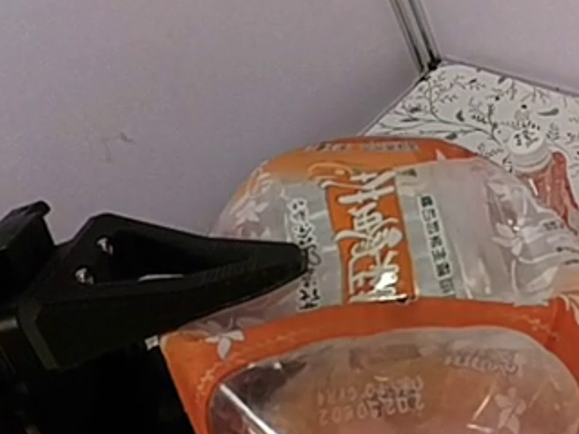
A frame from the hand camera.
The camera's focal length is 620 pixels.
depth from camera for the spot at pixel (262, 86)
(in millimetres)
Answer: 801
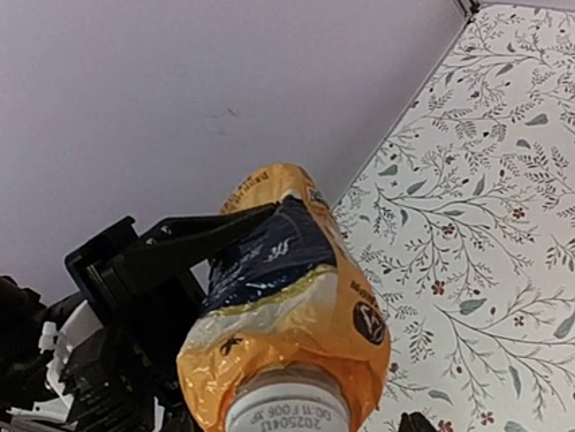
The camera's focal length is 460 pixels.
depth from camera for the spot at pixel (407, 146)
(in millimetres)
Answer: 653
